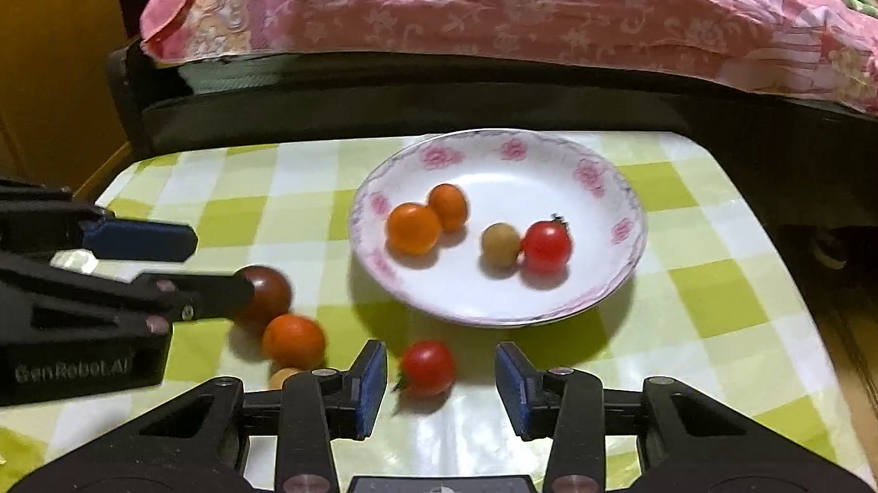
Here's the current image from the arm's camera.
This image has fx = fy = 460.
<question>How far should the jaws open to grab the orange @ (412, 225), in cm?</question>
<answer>approximately 3.2 centimetres</answer>
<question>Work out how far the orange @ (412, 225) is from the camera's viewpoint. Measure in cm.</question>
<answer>approximately 26.6 centimetres</answer>
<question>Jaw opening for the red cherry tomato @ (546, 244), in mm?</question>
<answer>approximately 29 millimetres</answer>
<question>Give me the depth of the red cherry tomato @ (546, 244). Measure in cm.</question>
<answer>approximately 25.5 centimetres</answer>
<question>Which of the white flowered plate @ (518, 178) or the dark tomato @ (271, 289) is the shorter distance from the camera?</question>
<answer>the dark tomato</answer>
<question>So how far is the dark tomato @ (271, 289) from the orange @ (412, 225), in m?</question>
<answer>approximately 0.088 metres</answer>
